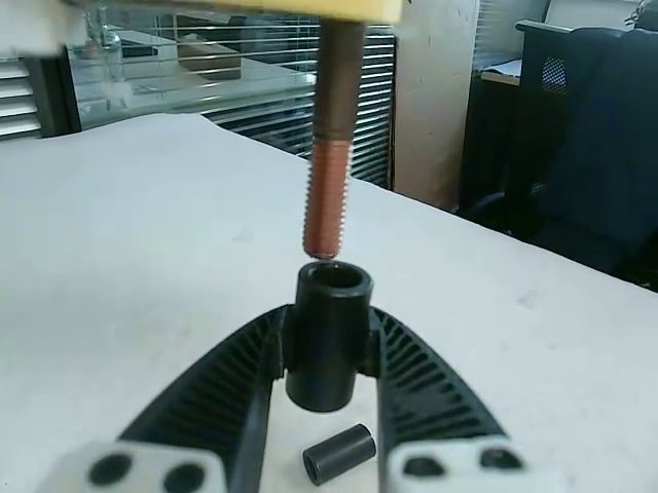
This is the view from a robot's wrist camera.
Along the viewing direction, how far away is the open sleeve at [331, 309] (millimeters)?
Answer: 116 millimeters.
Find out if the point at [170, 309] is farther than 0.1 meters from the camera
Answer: Yes.
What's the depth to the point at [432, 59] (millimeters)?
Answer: 1753 millimeters.
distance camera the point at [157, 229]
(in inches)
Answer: 17 inches.
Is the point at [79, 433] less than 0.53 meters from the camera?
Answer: Yes.
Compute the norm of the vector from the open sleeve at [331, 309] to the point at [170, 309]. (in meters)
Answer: 0.26 meters.
